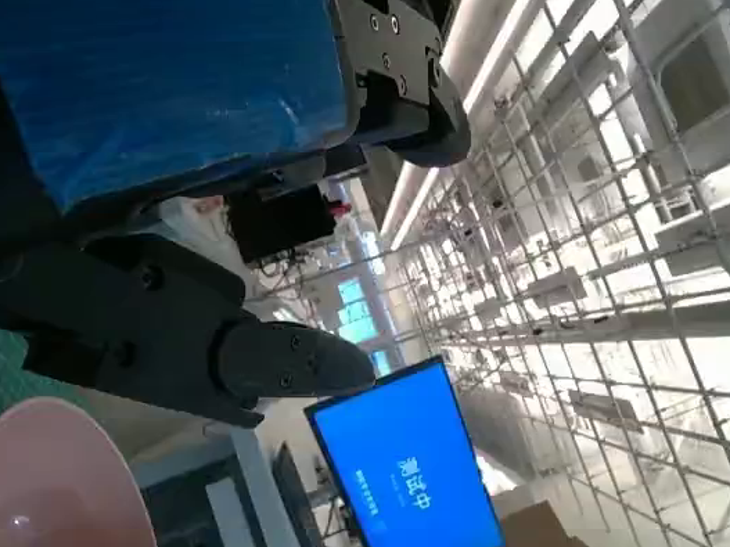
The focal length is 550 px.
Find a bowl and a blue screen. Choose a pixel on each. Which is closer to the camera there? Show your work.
Bowl: at (50, 514), depth ≈ 33.8 cm
Blue screen: at (403, 495), depth ≈ 123.4 cm
Depths: 33.8 < 123.4
Answer: bowl
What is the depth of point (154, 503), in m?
1.118
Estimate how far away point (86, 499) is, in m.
0.351
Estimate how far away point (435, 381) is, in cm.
124.3
